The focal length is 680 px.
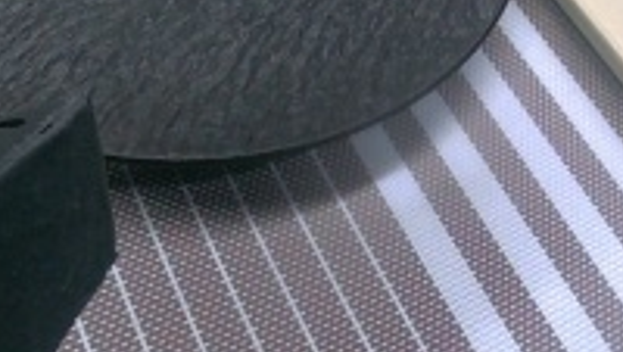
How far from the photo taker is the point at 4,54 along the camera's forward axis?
0.203 meters

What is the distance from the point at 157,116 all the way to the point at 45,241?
4.62 inches

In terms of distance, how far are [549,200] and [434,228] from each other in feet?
0.123

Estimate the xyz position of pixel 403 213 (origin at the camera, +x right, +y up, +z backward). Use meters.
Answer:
(0.027, -0.011, -0.196)

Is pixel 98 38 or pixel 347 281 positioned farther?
pixel 98 38

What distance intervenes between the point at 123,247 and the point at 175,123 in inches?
1.45

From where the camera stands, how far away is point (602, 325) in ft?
0.593

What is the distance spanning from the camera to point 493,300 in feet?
0.605

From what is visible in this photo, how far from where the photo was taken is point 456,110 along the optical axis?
0.214 meters

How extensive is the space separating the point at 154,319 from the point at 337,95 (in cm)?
7.8

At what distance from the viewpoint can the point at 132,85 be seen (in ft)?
0.650

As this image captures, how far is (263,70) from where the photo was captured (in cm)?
20.1

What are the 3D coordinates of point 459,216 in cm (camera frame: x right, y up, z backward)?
(4.4, -1.2, -19.6)

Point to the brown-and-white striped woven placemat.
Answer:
(362, 325)

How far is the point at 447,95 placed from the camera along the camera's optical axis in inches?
8.52

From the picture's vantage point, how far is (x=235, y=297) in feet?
0.608

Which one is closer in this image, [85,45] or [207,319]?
[207,319]
